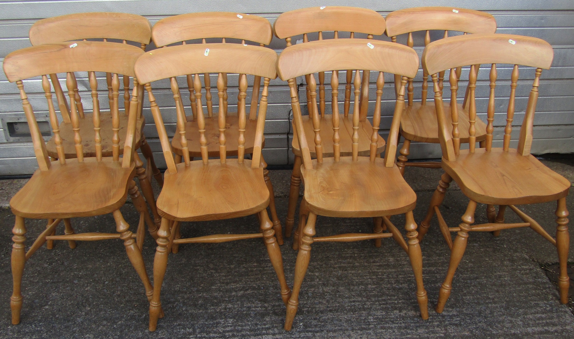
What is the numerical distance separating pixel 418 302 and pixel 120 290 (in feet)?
4.87

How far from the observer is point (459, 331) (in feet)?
5.85

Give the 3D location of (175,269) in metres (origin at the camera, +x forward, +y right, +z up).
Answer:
(2.16, -0.61, -0.55)

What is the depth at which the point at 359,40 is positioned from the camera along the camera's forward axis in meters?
1.76

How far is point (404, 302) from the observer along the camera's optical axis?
193 cm

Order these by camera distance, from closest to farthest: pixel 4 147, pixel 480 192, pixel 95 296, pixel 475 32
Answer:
pixel 480 192
pixel 95 296
pixel 475 32
pixel 4 147

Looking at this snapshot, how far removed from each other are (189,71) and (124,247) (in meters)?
1.16

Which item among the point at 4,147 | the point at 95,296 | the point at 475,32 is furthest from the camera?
the point at 4,147

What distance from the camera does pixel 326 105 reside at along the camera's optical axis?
2.93 metres

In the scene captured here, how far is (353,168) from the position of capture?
6.25 feet

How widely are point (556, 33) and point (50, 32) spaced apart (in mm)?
3230

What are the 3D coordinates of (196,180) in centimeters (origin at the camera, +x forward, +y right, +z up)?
(182, -42, -5)

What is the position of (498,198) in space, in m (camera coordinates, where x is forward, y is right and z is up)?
(1.67, 0.90, -0.12)

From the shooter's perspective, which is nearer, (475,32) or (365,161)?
(365,161)

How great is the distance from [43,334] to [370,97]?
2.41 meters

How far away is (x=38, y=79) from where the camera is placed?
269cm

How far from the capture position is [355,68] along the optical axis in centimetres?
177

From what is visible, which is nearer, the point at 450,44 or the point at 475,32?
the point at 450,44

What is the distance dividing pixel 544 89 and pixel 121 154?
2.98 meters

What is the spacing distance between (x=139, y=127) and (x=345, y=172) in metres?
1.22

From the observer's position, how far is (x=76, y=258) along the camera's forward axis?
2254 mm

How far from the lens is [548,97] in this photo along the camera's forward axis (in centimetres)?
297

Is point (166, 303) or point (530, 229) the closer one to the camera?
point (166, 303)
